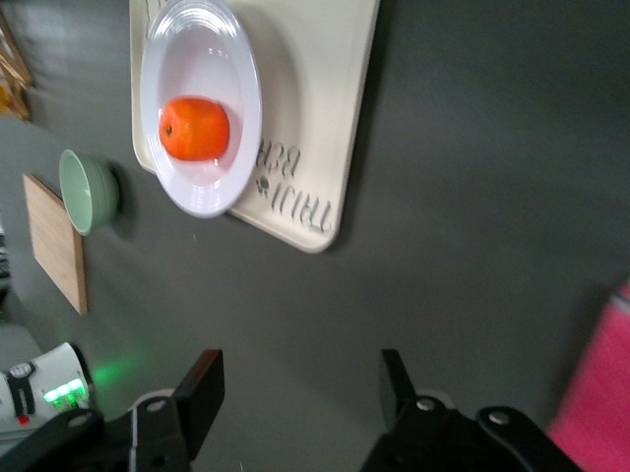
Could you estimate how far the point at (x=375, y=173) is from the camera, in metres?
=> 0.306
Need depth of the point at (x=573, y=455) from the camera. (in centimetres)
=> 23.3
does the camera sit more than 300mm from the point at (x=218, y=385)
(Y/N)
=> N
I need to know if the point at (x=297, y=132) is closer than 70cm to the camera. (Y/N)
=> Y
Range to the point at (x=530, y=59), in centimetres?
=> 22.4
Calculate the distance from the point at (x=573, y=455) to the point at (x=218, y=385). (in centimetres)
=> 22.6
